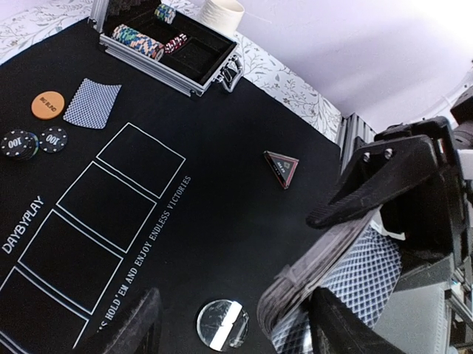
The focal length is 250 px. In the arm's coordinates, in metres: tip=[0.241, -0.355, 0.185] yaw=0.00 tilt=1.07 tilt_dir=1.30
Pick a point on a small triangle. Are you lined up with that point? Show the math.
Small triangle: pixel (283, 165)
Spot straight below the gripper: (158, 306)
Gap right in the image: about 0.169 m
Gap up in the image: about 0.220 m
Image right, in the arm's axes = (cos(yaw), sin(yaw)) = (cos(0.00), sin(0.00)) = (1.000, 0.000)
Image up, in the arm's axes = (-sin(yaw), cos(yaw)) = (0.000, 1.000)
Move = gap right * image right + gap up * image up = 0.169 * (1.000, 0.000) + 0.220 * (0.000, 1.000) = (0.169, 0.220) m
Goal = tip + move = (0.241, -0.355) + (0.169, 0.220) = (0.410, -0.135) m
Distance to move = sqrt(0.169^2 + 0.220^2) = 0.277 m
Lined up (within 0.02 m)? 0.277 >= 0.02, so no
